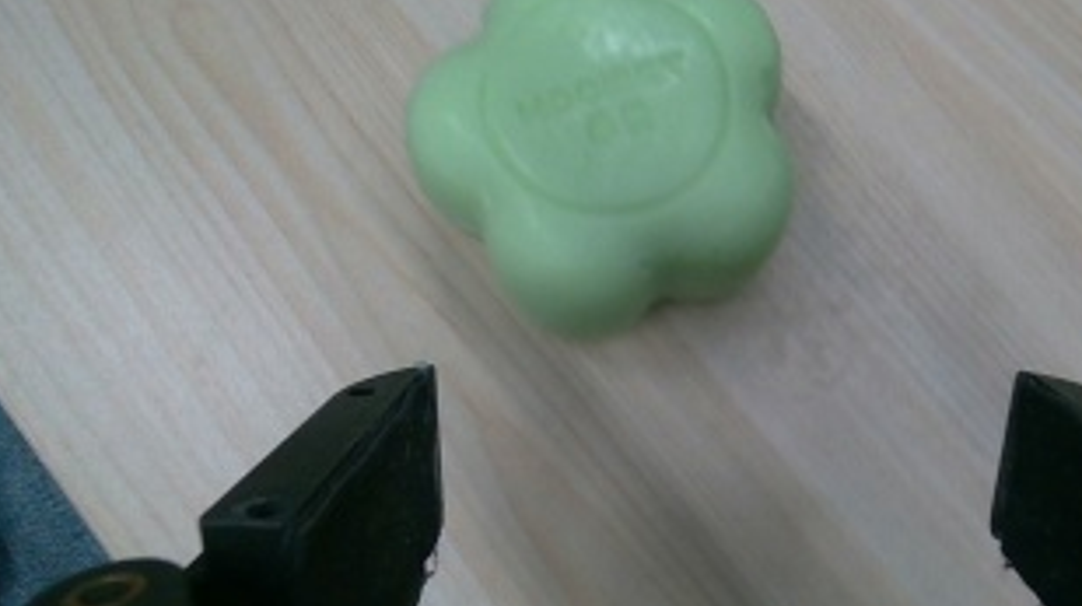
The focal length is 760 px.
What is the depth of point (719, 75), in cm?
11.9
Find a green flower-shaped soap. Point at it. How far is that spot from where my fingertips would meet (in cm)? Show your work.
Where the fingertips would meet: at (703, 397), depth ≈ 11.2 cm
Green flower-shaped soap: at (597, 145), depth ≈ 11.6 cm
Ahead = object depth - fingertip depth = 11.6 - 11.2 = 0.4 cm
Right of the fingertips ≈ -1.6 cm
Down from the fingertips ≈ -3.8 cm
Straight-line distance = √(ahead² + right² + down²) = √(0.4² + (-1.6)² + (-3.8)²) = 4.1 cm
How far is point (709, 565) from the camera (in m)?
0.142
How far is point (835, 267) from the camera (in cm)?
15.2
